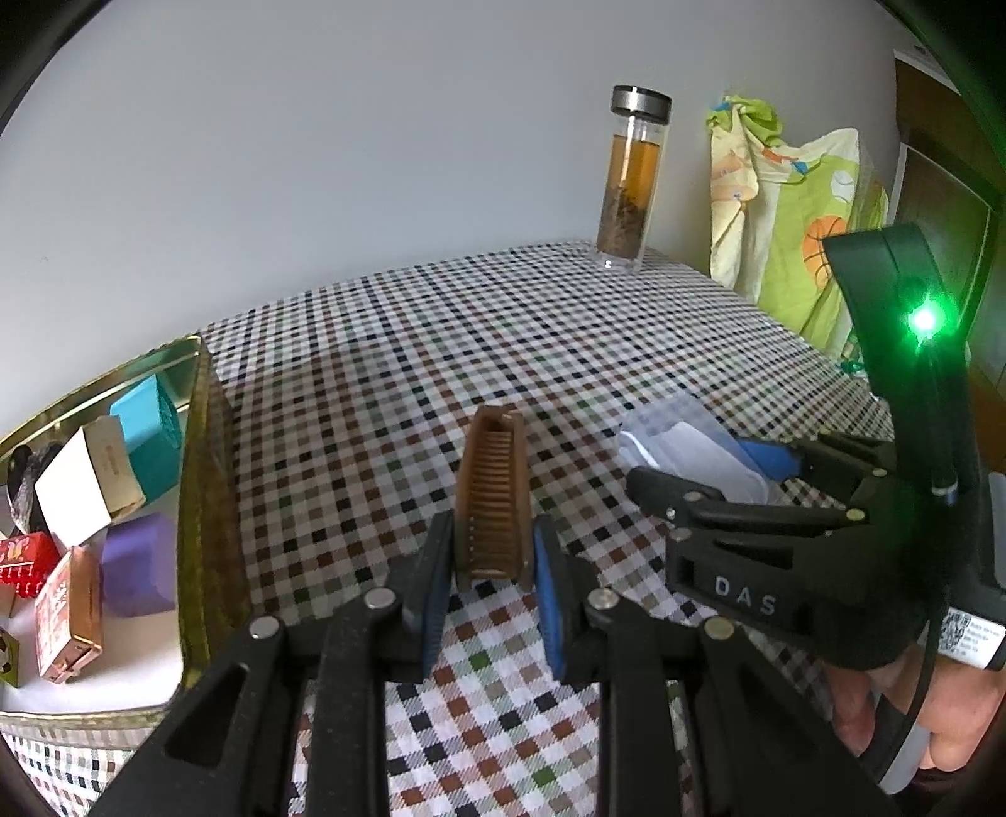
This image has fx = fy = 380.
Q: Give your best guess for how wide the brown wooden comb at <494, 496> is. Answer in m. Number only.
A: 0.024
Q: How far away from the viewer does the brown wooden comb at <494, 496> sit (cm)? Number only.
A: 12.5
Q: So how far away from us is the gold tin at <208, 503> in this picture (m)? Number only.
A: 0.110
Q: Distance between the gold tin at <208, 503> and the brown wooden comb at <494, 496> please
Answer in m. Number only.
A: 0.105
